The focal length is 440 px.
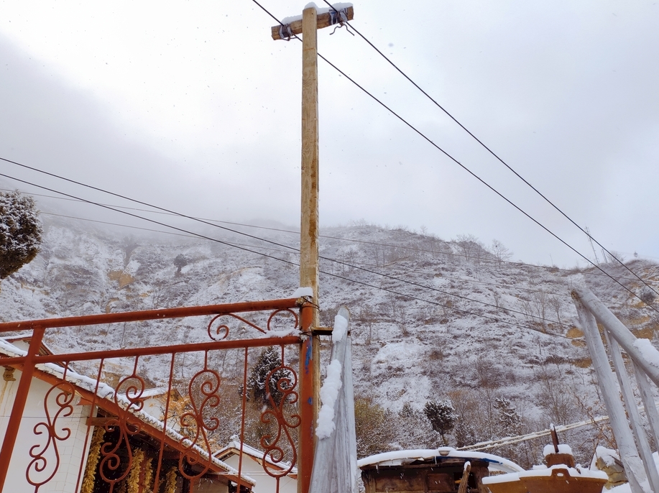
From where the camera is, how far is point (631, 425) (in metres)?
2.10

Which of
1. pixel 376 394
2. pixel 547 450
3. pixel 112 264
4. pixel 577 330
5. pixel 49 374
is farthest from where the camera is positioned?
pixel 112 264

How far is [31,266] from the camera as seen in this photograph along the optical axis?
56.5 metres

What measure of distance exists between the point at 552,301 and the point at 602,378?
5632 centimetres

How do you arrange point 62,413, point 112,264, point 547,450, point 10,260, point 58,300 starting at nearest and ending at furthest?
point 547,450, point 62,413, point 10,260, point 58,300, point 112,264

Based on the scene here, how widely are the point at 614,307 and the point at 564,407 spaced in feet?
58.0

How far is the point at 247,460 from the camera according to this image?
49.3 feet

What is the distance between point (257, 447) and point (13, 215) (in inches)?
627

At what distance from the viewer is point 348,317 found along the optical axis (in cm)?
245

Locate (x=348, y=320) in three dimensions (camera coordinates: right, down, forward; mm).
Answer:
(104, 404, 2384)

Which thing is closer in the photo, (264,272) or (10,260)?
(10,260)

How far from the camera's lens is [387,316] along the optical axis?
163ft

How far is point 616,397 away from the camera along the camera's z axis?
221cm

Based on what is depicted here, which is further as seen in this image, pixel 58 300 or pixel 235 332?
pixel 58 300

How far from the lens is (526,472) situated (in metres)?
2.98

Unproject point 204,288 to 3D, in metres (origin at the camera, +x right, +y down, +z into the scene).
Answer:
(-17.30, 5.82, 60.19)

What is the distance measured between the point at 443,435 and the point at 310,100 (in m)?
22.0

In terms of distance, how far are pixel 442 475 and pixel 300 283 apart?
8.21 m

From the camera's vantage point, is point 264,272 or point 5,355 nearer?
point 5,355

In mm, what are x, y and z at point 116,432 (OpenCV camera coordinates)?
(-3722, 3252, 7552)

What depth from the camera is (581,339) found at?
41.8 metres

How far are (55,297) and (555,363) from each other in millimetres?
56616

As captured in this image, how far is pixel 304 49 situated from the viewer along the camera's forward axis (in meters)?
3.99
